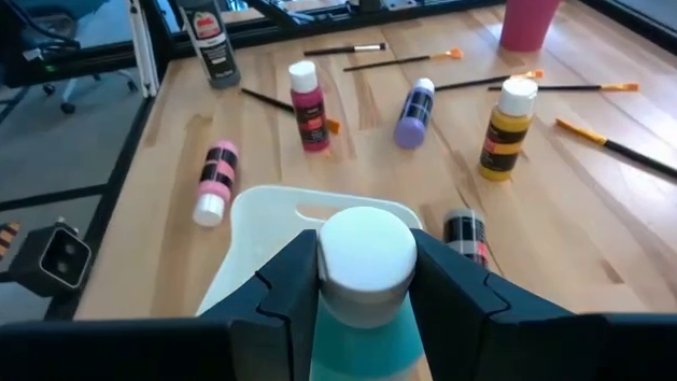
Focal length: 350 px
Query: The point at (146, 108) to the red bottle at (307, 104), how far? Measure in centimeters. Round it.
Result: 29 cm
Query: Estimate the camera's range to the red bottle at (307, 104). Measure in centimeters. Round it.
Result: 36 cm
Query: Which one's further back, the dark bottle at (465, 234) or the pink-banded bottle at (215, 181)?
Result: the pink-banded bottle
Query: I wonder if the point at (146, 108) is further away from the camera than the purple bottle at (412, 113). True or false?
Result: true
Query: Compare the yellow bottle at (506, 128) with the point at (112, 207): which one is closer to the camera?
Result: the yellow bottle at (506, 128)
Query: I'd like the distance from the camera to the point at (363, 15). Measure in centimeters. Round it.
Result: 61 cm
